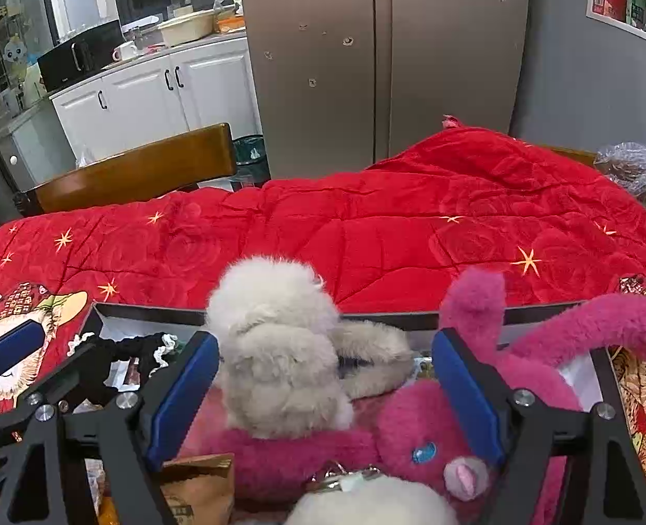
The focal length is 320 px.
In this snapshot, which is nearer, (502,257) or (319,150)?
(502,257)

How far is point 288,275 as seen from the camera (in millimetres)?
130

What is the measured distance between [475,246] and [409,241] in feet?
0.17

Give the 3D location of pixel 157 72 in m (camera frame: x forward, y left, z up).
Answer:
(1.166, 0.788, 0.885)

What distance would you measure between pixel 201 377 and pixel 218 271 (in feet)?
0.46

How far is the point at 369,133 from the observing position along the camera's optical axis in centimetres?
102.3

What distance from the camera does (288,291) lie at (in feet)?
0.41

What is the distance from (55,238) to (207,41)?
1.27m

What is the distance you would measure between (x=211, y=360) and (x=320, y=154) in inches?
42.13

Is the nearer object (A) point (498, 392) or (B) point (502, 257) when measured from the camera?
(A) point (498, 392)

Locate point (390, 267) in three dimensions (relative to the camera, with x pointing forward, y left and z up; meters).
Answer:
(0.223, -0.047, -0.004)

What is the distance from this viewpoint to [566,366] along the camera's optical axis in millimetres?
114

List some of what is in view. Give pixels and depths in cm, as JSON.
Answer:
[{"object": "brown packet", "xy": [200, 495], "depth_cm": 8.2}, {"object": "magenta plush toy", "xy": [386, 434], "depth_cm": 10.8}, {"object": "cream plush toy", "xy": [278, 350], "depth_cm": 11.3}]

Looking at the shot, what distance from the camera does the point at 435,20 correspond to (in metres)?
0.70

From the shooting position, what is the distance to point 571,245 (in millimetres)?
209

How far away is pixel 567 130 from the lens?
2.248 feet

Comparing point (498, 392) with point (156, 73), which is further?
point (156, 73)

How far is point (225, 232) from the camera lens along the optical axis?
0.25 meters
